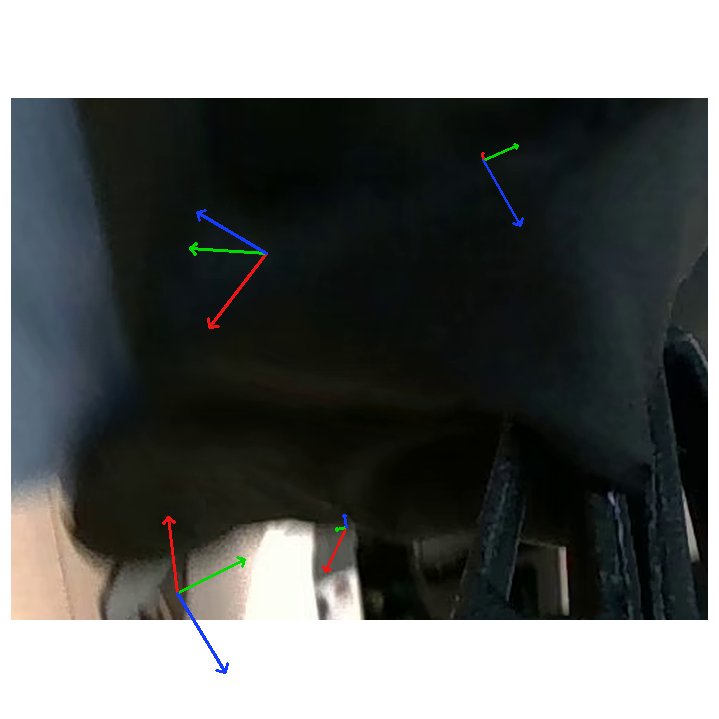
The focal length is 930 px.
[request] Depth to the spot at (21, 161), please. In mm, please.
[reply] Roughly 178 millimeters.
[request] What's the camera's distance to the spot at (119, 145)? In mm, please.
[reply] Roughly 178 millimeters.
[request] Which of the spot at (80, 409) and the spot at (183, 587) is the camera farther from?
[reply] The spot at (183, 587).
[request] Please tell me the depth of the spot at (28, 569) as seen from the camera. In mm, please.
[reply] Roughly 871 millimeters.
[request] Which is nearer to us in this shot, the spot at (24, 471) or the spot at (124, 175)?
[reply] The spot at (124, 175).
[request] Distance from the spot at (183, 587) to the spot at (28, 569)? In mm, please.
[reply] Roughly 274 millimeters.
